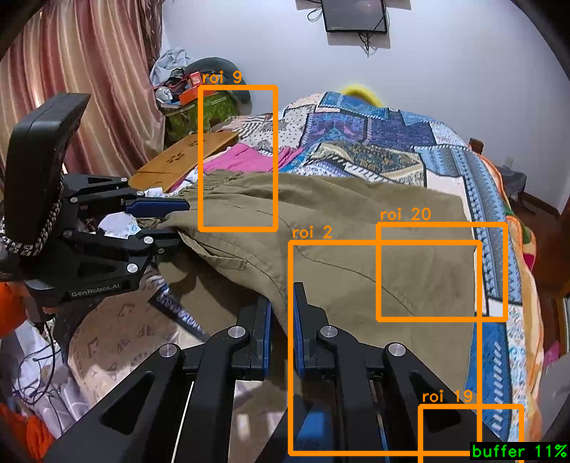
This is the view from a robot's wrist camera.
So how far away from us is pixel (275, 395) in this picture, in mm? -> 115 millimeters
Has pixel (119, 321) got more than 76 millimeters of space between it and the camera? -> yes
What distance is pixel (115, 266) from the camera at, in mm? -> 107 millimeters
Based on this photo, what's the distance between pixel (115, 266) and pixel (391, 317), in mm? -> 195 millimeters
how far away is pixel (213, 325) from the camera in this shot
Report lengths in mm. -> 147 millimeters
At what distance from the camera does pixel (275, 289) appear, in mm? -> 124 millimeters
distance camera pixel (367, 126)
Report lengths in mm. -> 590 millimeters
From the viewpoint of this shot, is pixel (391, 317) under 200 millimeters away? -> yes
